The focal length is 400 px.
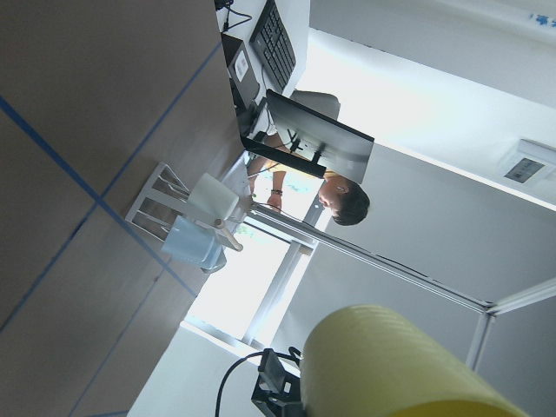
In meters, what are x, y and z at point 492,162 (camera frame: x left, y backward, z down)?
(-1.393, -2.631, -0.312)

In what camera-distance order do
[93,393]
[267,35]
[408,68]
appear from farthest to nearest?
[408,68] > [267,35] > [93,393]

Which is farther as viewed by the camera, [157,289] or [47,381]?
[157,289]

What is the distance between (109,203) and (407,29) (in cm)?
211.9

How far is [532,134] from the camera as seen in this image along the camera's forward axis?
2.258 m

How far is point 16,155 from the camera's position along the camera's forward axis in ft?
1.574

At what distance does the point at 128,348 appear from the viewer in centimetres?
102.9

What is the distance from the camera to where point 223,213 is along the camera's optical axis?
0.784m

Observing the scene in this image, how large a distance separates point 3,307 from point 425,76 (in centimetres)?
226.2

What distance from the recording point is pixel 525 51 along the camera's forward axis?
214.9 cm

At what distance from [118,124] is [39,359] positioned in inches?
16.66

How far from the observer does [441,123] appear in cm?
252.6

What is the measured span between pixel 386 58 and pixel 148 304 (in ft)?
6.251

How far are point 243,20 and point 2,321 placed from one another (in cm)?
88.8

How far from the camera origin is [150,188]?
2.528ft

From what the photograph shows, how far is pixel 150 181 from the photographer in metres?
0.776

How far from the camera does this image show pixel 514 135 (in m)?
2.334

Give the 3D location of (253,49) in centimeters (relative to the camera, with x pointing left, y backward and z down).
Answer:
(7.5, -120.6, -48.0)

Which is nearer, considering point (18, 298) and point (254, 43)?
point (18, 298)

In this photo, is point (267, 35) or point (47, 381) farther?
point (267, 35)

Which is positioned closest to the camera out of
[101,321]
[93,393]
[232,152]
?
[101,321]

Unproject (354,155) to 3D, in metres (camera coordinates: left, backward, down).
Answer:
(-0.220, -1.179, -0.160)

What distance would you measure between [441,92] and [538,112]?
0.499 metres
